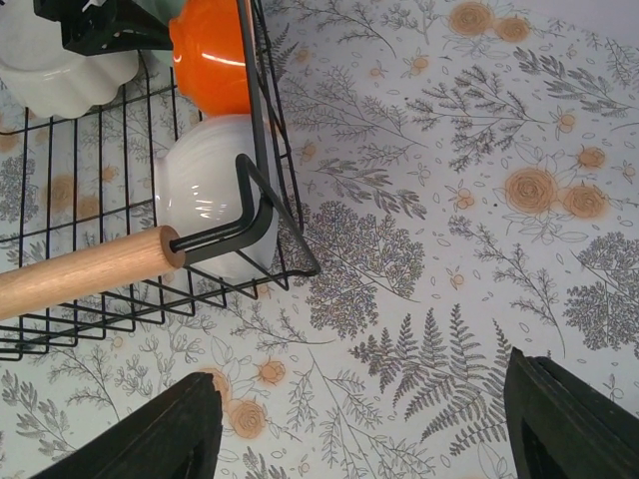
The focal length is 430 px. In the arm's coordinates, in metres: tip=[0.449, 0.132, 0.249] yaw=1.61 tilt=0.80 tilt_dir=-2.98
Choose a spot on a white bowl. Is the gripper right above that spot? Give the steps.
White bowl: at (59, 82)
Spot straight below the gripper: (404, 397)
Offset right in the image ~ -0.305 m
Offset up in the image ~ 0.272 m
Image right, in the arm's axes = (cos(yaw), sin(yaw)) = (cos(1.61), sin(1.61)) = (-0.039, 0.999)
Image up, in the arm's axes = (-sin(yaw), cos(yaw)) = (-0.999, -0.039)
Move = offset right * image right + offset up * image up = -0.305 * (-0.039, 0.999) + 0.272 * (-0.999, -0.039) = (-0.260, -0.315) m
Goal = tip + move = (0.449, 0.132) + (-0.260, -0.315) = (0.189, -0.183) m
Length of the move = sqrt((-0.260)**2 + (-0.315)**2) = 0.408 m
Lined up (within 0.02 m)? 0.408 >= 0.02, so no
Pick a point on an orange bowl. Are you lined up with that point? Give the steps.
Orange bowl: at (210, 67)
Spot straight below the gripper: (404, 397)
Offset right in the image ~ -0.126 m
Offset up in the image ~ 0.222 m
Image right, in the arm's axes = (cos(yaw), sin(yaw)) = (cos(1.61), sin(1.61)) = (-0.039, 0.999)
Image up, in the arm's axes = (-sin(yaw), cos(yaw)) = (-0.999, -0.039)
Move = offset right * image right + offset up * image up = -0.126 * (-0.039, 0.999) + 0.222 * (-0.999, -0.039) = (-0.217, -0.135) m
Goal = tip + move = (0.449, 0.132) + (-0.217, -0.135) = (0.232, -0.003) m
Length of the move = sqrt((-0.217)**2 + (-0.135)**2) = 0.256 m
Lined up (within 0.02 m)? 0.256 >= 0.02, so no
